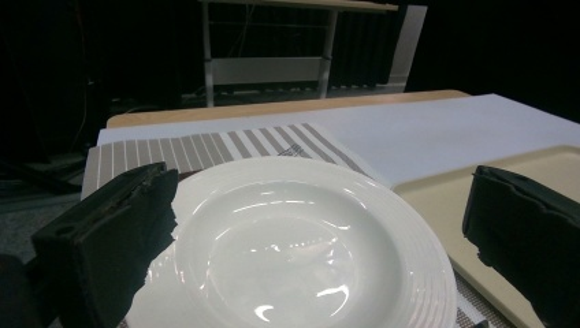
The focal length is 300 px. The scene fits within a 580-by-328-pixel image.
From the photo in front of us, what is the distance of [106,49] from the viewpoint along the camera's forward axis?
1621mm

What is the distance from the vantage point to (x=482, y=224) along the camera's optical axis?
0.268ft

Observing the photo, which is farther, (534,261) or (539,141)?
(539,141)

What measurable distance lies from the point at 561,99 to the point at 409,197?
37.45 inches

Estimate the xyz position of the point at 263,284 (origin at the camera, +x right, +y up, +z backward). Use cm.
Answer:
(-1.8, -8.3, -20.5)

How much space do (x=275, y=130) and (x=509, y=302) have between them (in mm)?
313

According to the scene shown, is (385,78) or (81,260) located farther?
(385,78)

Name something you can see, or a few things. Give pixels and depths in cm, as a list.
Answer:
- plate [294, 239]: 24.0 cm

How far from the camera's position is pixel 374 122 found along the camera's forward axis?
18.95 inches

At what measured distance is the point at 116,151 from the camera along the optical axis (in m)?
0.340

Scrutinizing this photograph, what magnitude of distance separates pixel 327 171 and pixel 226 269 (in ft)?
0.421

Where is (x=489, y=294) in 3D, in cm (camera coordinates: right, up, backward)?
(14.2, -9.3, -21.0)

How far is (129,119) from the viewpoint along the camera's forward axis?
1.503ft

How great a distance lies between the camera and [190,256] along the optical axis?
20.7cm

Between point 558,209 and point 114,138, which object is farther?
point 114,138

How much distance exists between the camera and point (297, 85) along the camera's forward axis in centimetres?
228.9

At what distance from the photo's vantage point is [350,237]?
0.244 metres

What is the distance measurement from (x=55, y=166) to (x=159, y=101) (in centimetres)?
59.2
